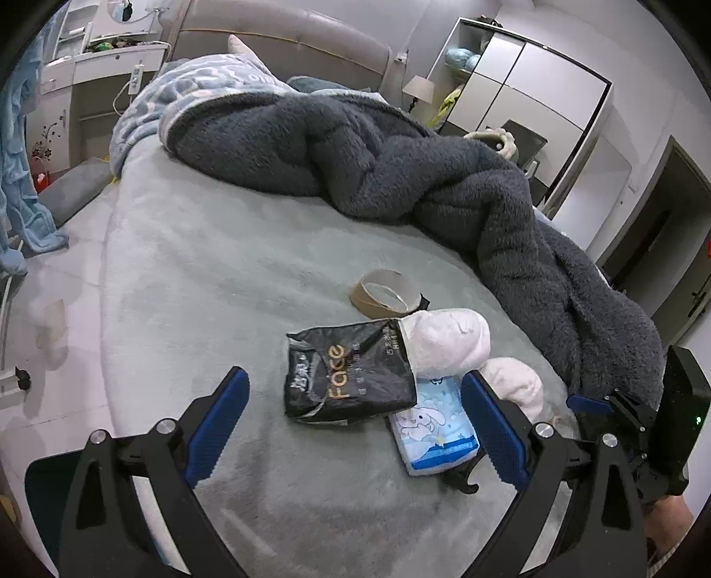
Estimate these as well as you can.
From the camera, how far is the spot at (322, 383), in metres? Digits only.
0.143
Estimate how far from the lens the spot at (468, 146) is. (Unit: metres) Digits only.
0.333
What is the distance between the camera and the spot at (289, 154), in metres? Digits only.
0.285
In terms of distance from the camera, does the spot at (395, 423) exceed the spot at (561, 366)? Return a boolean.
False
Say which is more distant from the camera: the spot at (156, 253) or the spot at (345, 120).
spot at (345, 120)
How much is the distance from the spot at (395, 423) to the spot at (468, 146), in metres? Digits only.
0.376
